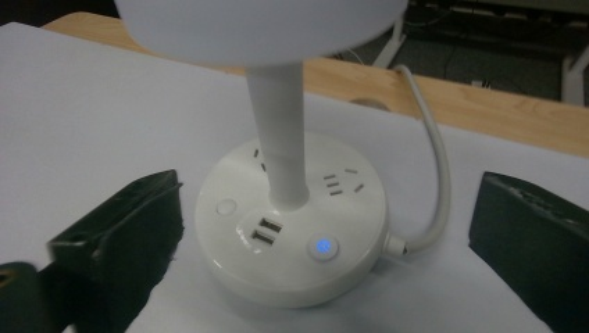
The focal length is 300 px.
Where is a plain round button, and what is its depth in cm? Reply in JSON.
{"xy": [227, 207], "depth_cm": 18.1}
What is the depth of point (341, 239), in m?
0.162
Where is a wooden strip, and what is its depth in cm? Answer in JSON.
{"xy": [486, 104], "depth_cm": 30.3}
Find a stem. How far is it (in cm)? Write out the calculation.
Pixel: (281, 131)
Endpoints: (259, 138), (303, 136)
Apparent size = sqrt((303 - 259)^2 + (138 - 136)^2) = 44 px
True size: about 2.1 cm
Depth = focal length * true size / apparent size = 300 * 2.1 / 44 = 14.3 cm
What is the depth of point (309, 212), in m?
0.174
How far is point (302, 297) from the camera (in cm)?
15.2
